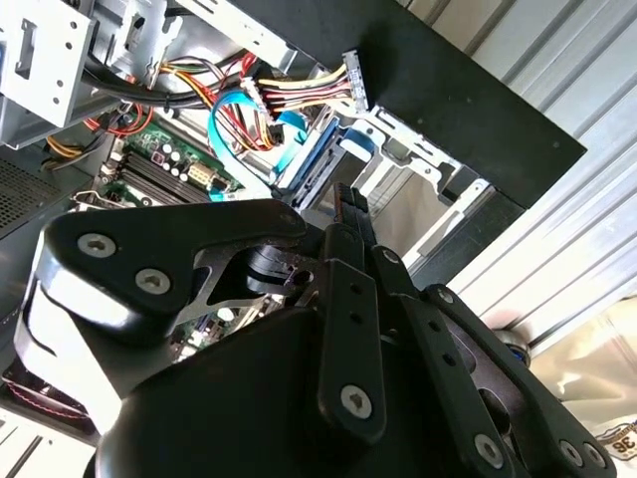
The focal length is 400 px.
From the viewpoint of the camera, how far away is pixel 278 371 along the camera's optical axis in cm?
7.2

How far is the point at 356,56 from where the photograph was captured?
148 millimetres

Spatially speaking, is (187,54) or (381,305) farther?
(187,54)

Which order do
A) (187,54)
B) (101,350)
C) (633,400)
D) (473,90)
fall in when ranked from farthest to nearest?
(633,400) → (187,54) → (473,90) → (101,350)

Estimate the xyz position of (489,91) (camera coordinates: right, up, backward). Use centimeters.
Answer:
(7.2, 6.1, -16.3)

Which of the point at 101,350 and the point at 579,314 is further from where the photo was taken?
the point at 579,314

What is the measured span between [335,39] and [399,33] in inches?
1.00

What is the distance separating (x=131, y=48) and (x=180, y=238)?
26.1 cm

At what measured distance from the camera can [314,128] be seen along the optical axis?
210 millimetres

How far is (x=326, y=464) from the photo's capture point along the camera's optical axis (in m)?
0.06

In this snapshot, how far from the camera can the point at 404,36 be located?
156 millimetres

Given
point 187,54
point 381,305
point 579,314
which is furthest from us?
point 579,314

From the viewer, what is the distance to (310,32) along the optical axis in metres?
0.16

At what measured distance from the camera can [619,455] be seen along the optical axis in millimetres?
521

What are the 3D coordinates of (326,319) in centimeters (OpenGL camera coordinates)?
(0.2, -1.7, -8.0)

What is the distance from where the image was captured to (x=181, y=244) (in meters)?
0.09

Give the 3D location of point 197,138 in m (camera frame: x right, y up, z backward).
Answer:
(-0.111, 0.091, -0.364)

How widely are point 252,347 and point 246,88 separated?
13.3 cm

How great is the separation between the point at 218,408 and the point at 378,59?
0.15 meters

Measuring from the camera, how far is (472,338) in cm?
10.9

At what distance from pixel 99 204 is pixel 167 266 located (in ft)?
1.17

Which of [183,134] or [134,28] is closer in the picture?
[134,28]

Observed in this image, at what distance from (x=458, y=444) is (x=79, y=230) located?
0.259 feet
